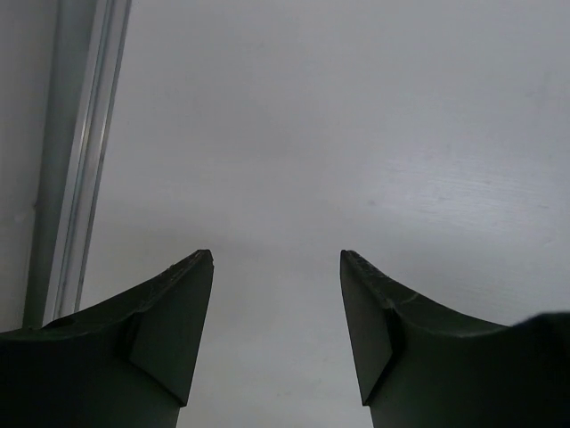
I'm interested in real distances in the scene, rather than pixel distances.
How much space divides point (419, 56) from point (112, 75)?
0.282 m

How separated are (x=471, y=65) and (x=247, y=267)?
0.880ft

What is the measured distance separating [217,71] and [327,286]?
0.218 m

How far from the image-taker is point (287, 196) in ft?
1.031

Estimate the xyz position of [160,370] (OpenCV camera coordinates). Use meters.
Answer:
(-0.033, 0.039, 0.089)

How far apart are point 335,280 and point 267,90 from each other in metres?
0.181

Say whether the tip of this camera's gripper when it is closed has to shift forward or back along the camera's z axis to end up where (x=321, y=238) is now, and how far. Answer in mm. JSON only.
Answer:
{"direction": "forward", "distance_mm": 164}

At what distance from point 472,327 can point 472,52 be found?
319 millimetres

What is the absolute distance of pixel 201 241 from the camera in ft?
1.045

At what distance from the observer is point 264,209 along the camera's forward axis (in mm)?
315

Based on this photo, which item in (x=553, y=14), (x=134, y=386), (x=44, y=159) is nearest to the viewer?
(x=134, y=386)

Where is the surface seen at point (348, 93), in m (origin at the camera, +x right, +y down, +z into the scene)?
(0.054, -0.112, 0.310)

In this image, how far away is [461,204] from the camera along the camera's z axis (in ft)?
1.011

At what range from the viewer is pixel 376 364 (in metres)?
0.087

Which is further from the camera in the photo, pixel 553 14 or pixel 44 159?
pixel 44 159

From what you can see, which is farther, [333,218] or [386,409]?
[333,218]

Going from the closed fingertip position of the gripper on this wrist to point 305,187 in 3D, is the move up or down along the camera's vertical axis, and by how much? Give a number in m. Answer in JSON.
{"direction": "up", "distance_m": 0.044}

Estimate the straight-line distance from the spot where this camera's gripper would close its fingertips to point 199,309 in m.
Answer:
0.038

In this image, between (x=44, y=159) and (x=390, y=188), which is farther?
(x=44, y=159)

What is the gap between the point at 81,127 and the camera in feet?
1.090

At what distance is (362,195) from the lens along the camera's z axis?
0.312 meters

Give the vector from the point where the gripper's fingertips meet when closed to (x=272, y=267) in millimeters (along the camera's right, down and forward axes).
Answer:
(-8, 28, 167)

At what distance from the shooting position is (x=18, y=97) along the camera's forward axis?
0.342m

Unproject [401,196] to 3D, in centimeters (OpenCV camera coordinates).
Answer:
(10.1, -2.0, 31.0)

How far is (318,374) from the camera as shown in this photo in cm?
31.7

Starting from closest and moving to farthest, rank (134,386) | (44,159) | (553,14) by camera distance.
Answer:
(134,386)
(553,14)
(44,159)

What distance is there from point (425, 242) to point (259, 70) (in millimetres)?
214
